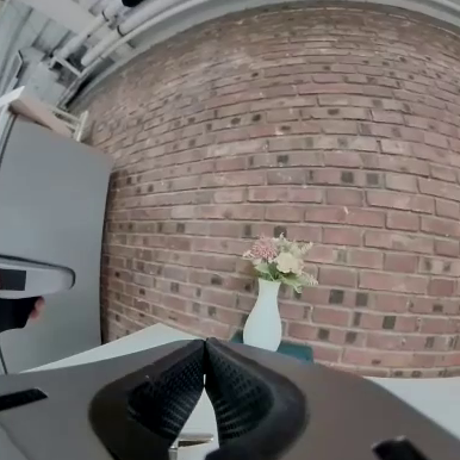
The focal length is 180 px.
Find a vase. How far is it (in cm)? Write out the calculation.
Pixel: (263, 323)
Endpoints: (249, 315), (279, 315)
Size in the image = 279 - 249 = 30 px
Physical size: about 8.0 cm
Distance = focal length * physical size / size in the image = 180 * 8.0 / 30 = 48.0 cm
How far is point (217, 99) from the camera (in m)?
0.660
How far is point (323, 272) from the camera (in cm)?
48.2
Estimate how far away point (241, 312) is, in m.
0.591
